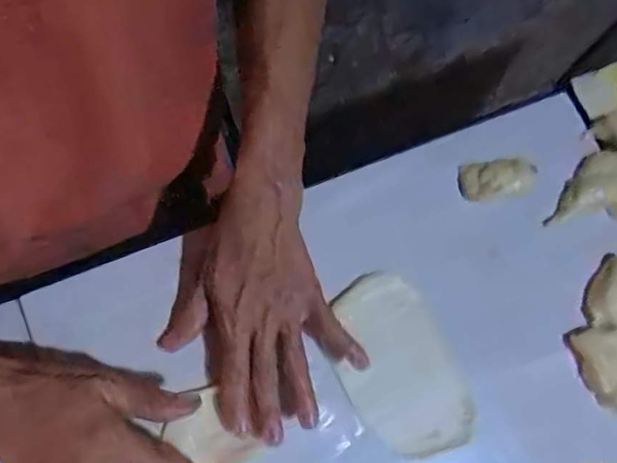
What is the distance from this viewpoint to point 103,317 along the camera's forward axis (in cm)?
43.3

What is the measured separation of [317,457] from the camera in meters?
0.406

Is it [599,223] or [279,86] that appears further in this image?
[599,223]

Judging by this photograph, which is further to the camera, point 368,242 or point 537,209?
point 368,242

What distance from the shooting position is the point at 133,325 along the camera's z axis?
0.446 metres

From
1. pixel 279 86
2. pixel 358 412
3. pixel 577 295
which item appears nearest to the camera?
pixel 279 86

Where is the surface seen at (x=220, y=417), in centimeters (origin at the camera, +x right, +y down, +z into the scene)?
(-6.5, 13.6, 38.8)

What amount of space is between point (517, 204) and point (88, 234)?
14.75 inches

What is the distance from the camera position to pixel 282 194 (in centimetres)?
38.7

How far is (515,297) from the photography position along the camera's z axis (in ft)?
1.761

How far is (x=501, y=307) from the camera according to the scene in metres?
0.551

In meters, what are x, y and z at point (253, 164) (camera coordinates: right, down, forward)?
(-0.040, -0.045, 0.377)

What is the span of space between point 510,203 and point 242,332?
28.9 cm

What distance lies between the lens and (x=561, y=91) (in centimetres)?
53.8

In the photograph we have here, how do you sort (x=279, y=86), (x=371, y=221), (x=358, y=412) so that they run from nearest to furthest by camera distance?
(x=279, y=86)
(x=358, y=412)
(x=371, y=221)

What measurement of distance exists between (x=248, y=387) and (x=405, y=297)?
149 millimetres

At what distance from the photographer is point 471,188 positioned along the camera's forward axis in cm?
48.2

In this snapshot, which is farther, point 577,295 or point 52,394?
point 577,295

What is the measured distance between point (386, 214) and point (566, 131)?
0.625 ft

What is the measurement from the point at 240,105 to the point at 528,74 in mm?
304

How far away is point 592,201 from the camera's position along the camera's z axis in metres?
0.507

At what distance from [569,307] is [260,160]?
294 mm

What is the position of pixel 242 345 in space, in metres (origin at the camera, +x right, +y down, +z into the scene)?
(-0.048, 0.081, 0.382)
